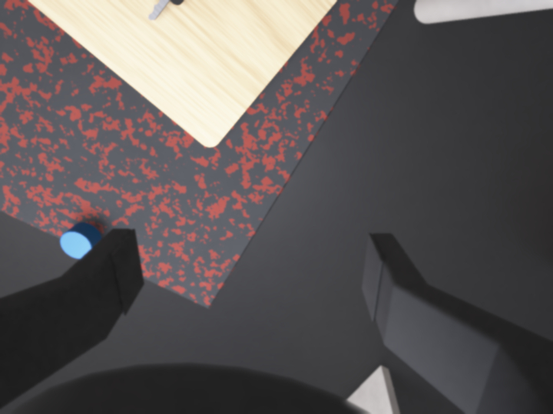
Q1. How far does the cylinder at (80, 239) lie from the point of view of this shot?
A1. 0.395 meters

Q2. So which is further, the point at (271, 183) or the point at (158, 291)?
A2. the point at (158, 291)

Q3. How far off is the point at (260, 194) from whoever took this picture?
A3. 0.384 meters

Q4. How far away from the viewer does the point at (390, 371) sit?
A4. 1.758 meters

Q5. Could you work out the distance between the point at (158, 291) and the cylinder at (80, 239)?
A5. 1.334 meters

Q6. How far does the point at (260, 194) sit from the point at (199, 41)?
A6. 0.155 meters

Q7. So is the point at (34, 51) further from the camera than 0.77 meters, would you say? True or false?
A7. false

